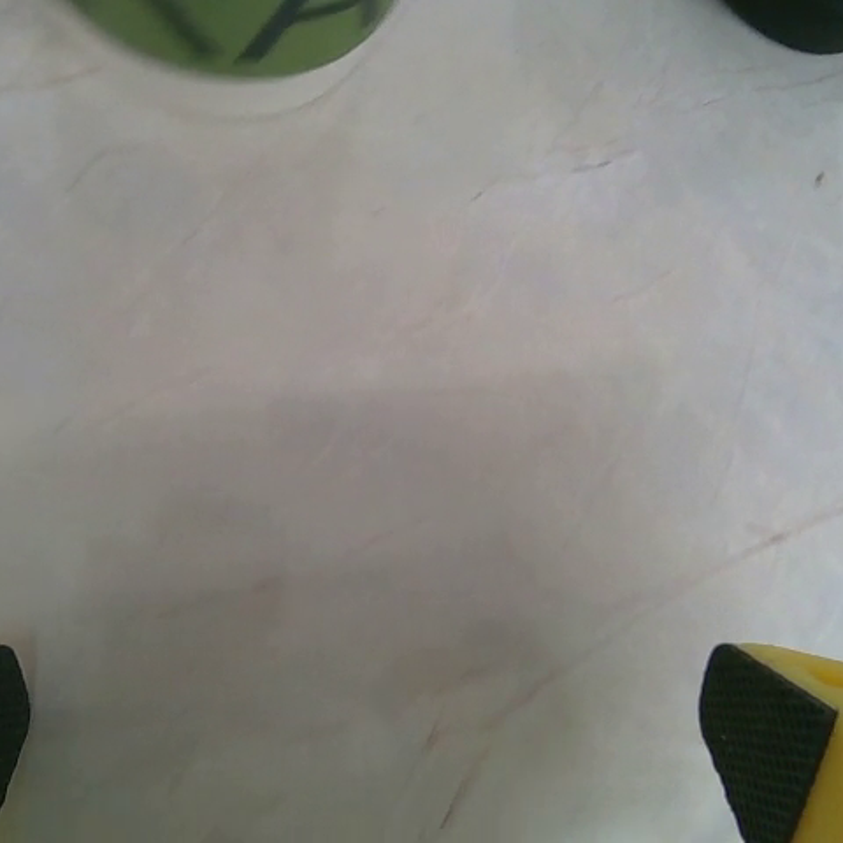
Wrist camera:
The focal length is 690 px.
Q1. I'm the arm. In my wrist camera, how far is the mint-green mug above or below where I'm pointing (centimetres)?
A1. 7.9 cm up

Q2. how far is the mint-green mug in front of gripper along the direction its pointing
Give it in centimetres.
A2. approx. 4.3 cm

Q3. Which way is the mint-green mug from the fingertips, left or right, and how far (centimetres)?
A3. 2.1 cm to the left

